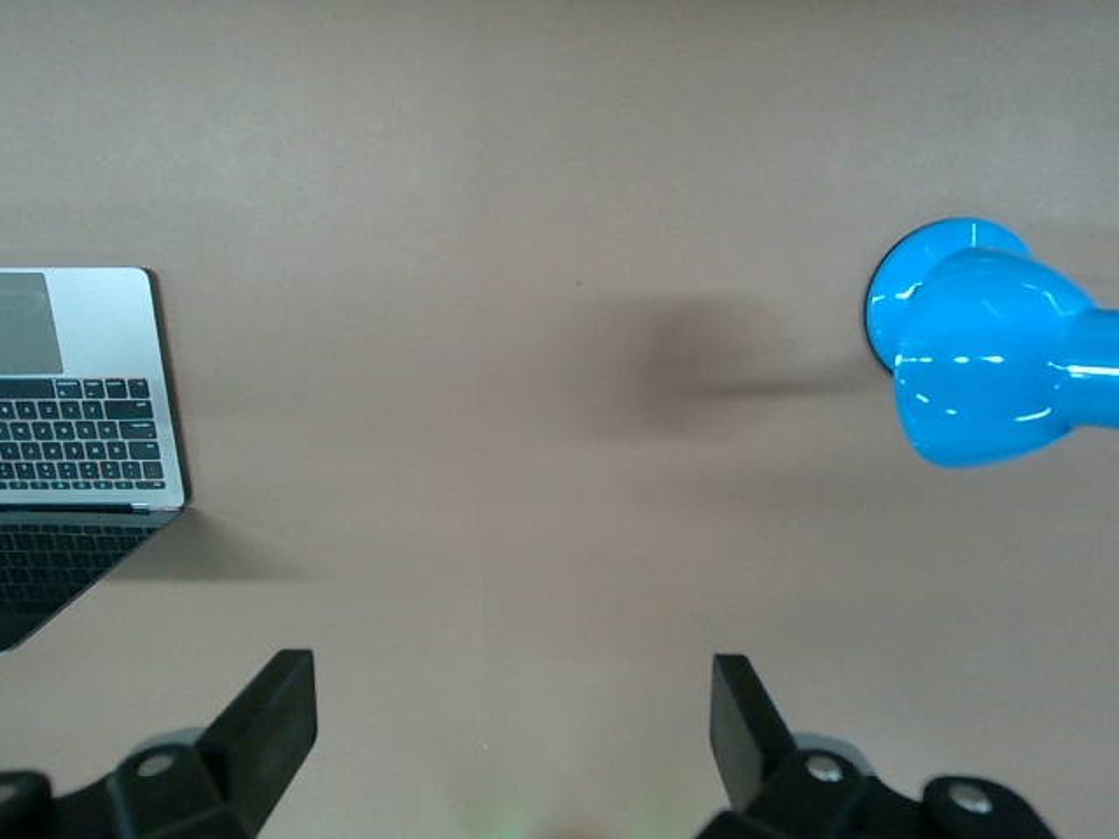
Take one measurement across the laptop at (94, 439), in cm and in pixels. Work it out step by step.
Actual span ~ 25.4 cm
Opposite edges: (94, 268), (94, 582)
Span in the image = 582 - 268 = 314 px
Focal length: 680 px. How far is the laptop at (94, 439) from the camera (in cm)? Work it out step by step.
Distance from the camera = focal length * actual span / span in the image = 680 * 25.4 / 314 = 55.0 cm
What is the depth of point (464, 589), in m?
0.633
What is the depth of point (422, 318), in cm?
57.0
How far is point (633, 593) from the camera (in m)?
0.635
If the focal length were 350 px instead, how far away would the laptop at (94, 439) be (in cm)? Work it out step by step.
Distance from the camera = focal length * actual span / span in the image = 350 * 25.4 / 314 = 28.3 cm
